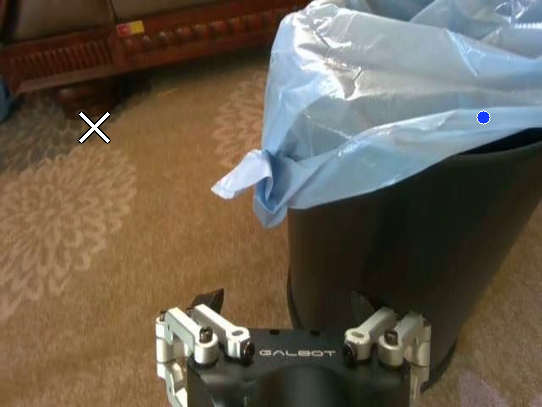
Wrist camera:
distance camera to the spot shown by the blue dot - 0.152m.
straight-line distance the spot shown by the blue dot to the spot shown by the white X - 0.801m.
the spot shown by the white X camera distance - 0.698m.
